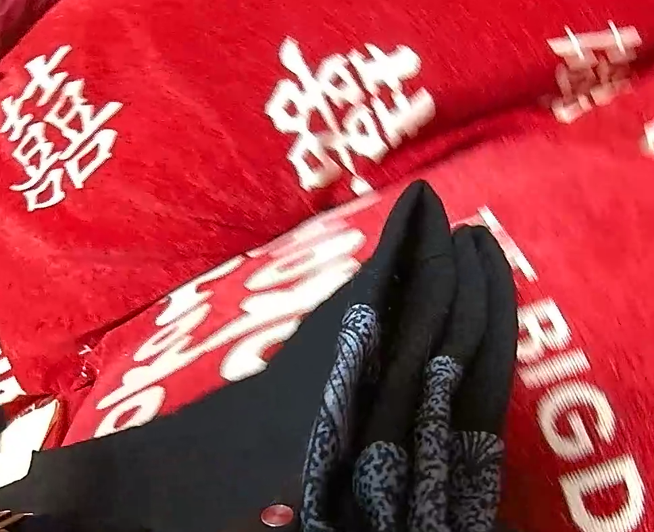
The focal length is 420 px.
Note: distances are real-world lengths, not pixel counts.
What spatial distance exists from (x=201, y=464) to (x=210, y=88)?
43.2 cm

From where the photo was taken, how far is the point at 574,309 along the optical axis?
186mm

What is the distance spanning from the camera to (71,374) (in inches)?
25.21

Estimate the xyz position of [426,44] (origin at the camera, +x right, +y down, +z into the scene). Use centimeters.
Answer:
(10.7, -26.2, 42.6)

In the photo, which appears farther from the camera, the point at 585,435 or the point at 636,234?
the point at 636,234

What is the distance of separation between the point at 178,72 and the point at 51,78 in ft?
0.810

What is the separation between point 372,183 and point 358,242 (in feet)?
0.460

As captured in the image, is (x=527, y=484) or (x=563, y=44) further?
(x=563, y=44)

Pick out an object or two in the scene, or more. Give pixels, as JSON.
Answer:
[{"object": "pants", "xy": [432, 355]}]

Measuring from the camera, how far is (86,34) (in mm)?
473

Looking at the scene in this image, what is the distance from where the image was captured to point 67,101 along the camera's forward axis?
0.520 metres

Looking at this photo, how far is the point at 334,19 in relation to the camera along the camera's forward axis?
440mm

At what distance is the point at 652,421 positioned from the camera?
0.398 feet

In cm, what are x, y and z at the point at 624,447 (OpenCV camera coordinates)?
(11.8, 6.8, 12.1)

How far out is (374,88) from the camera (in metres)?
0.442

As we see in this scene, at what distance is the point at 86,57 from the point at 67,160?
0.164 m

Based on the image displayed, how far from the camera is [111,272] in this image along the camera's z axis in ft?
1.809
